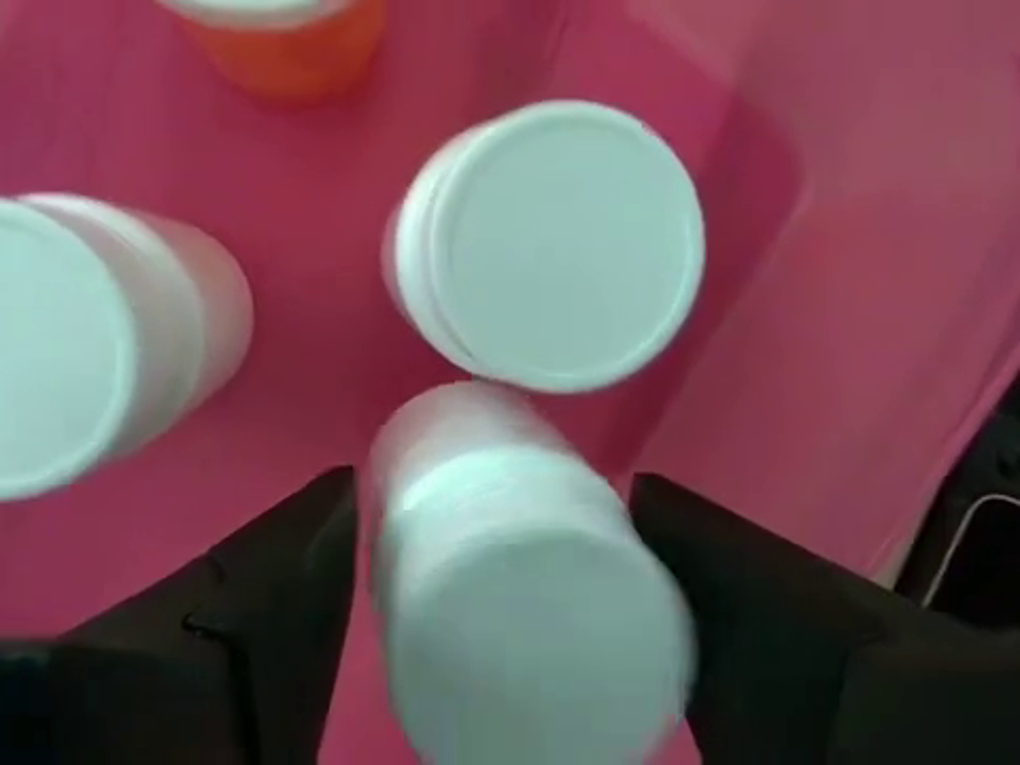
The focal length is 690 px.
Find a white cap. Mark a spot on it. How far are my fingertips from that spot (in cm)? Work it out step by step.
Where the fingertips would meet: at (506, 510), depth ≈ 11.0 cm
White cap: at (568, 213), depth ≈ 8.5 cm
Forward = object depth - fingertip depth = 8.5 - 11.0 = -2.5 cm
Right of the fingertips ≈ 0.5 cm
Down from the fingertips ≈ -4.1 cm
Distance = sqrt(forward^2 + right^2 + down^2) = sqrt((-2.5)^2 + 0.5^2 + (-4.1)^2) = 4.8 cm
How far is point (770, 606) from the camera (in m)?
0.070
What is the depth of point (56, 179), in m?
0.143
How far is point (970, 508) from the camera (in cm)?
16.8
